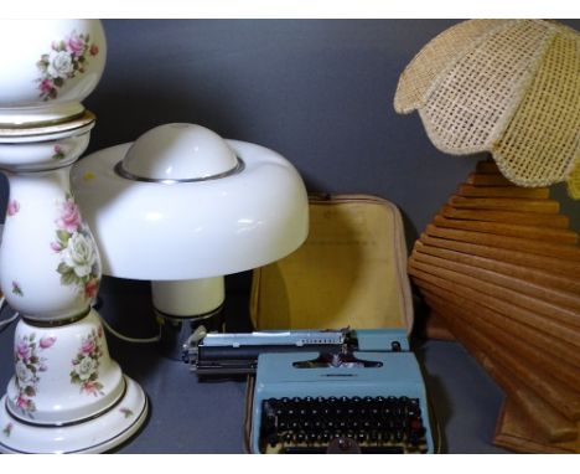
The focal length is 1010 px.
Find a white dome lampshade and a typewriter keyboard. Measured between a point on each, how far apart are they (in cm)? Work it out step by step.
White dome lampshade: pixel (188, 212), depth ~ 151.9 cm
Typewriter keyboard: pixel (342, 424), depth ~ 152.8 cm
Offset in the image plane ~ 39.7 cm
Depth offset = 152.8 - 151.9 = 0.9 cm
Straight-line distance = sqrt(offset in the image plane**2 + depth offset**2) = sqrt(39.7**2 + 0.9**2) = 39.7 cm
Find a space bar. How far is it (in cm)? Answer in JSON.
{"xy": [362, 449], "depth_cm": 151.0}
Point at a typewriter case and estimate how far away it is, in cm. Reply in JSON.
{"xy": [337, 277], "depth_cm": 192.5}
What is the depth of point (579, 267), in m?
1.591
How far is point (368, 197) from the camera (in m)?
1.947
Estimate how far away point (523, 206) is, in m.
1.662
